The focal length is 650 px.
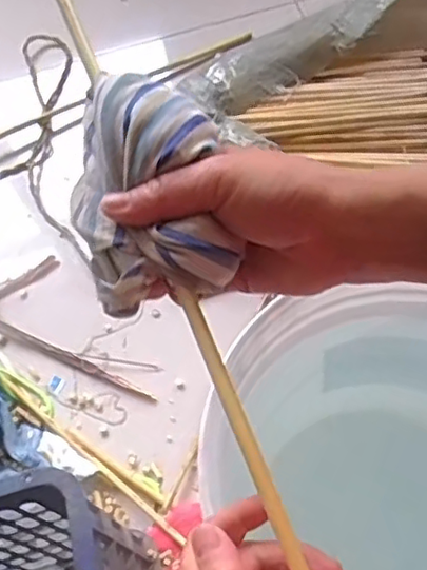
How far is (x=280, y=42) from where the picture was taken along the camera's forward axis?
0.98 metres

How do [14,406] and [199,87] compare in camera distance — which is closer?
[14,406]

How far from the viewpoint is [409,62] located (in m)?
1.01

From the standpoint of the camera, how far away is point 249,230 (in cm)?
30.6

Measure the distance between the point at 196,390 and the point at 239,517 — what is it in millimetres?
544

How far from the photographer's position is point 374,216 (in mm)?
291

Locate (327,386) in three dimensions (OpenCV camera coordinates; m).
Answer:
(0.115, 0.102, 0.639)

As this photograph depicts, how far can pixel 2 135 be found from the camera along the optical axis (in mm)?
1066

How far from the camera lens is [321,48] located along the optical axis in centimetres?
98.4

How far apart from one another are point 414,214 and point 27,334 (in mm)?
711

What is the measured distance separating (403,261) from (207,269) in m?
0.09

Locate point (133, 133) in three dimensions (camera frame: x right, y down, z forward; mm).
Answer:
(-36, -70, 311)

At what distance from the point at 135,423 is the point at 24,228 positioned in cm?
34.8

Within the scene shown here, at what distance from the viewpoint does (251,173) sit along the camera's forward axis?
0.975ft

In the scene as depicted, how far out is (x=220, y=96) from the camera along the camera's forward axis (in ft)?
3.10

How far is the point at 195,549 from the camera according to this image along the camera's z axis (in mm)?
279

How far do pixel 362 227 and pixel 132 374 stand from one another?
0.61 m

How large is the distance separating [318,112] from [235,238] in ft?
2.27

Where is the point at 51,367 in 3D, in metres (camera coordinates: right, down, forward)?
(-0.212, 0.111, 0.881)
